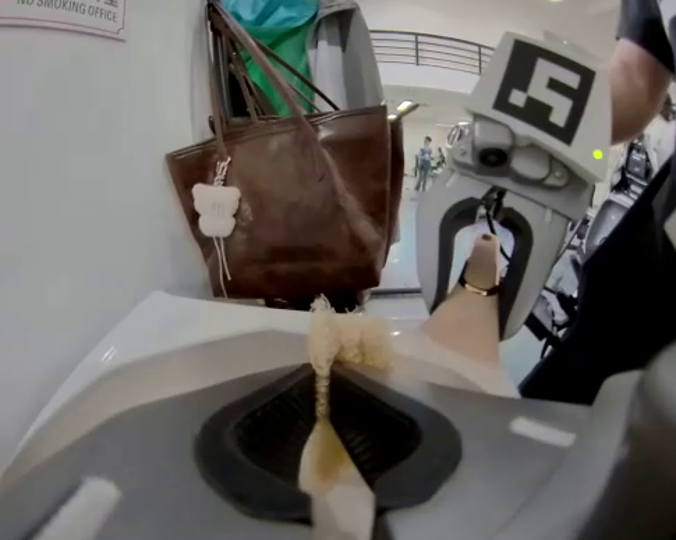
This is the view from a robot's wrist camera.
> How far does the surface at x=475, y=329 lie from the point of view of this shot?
Close to 13.3 centimeters.
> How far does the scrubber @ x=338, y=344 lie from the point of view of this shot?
Close to 11.7 centimeters.
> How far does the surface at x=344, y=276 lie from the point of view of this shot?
Close to 34.7 centimeters.
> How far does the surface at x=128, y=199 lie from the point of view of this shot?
Close to 19.2 centimeters.
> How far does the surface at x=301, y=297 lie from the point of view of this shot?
Close to 36.9 centimeters.
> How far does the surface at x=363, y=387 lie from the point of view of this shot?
Close to 8.3 centimeters.
